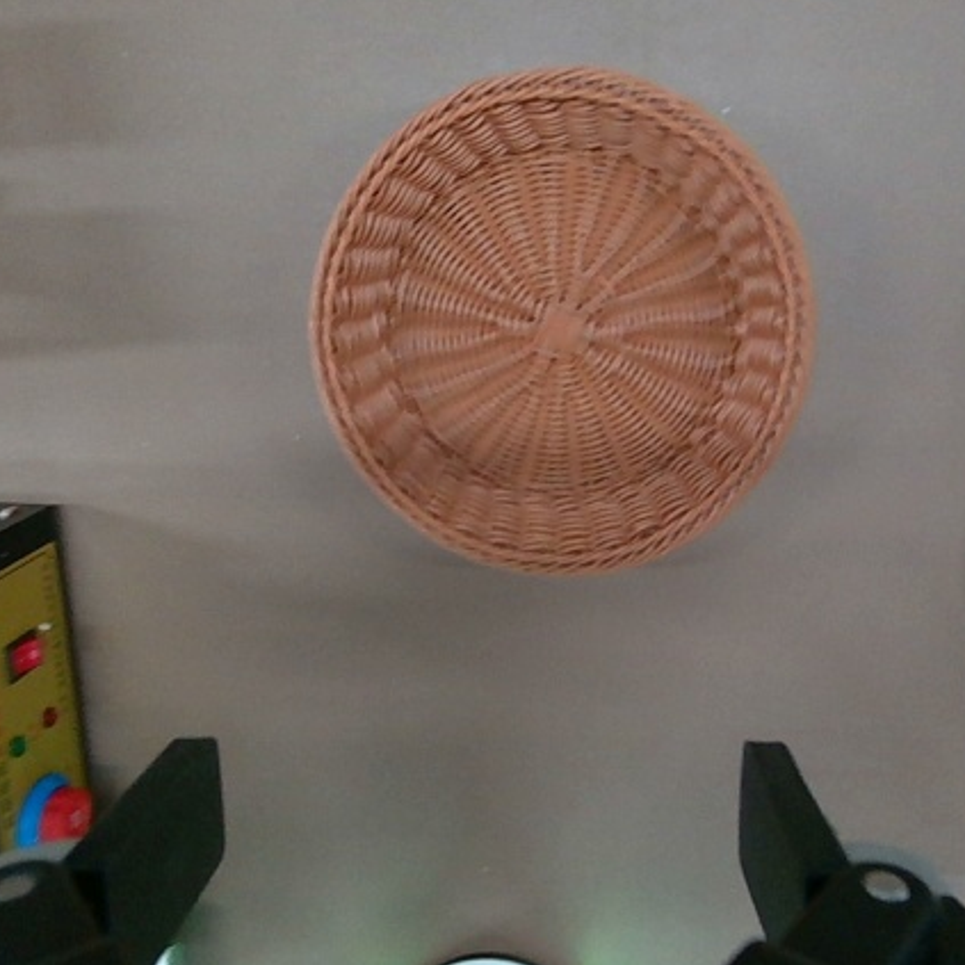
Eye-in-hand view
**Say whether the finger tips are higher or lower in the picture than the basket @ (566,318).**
lower

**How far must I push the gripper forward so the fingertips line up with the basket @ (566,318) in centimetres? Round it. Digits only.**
41

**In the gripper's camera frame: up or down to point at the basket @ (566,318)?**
up

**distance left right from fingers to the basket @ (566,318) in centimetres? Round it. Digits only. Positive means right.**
2

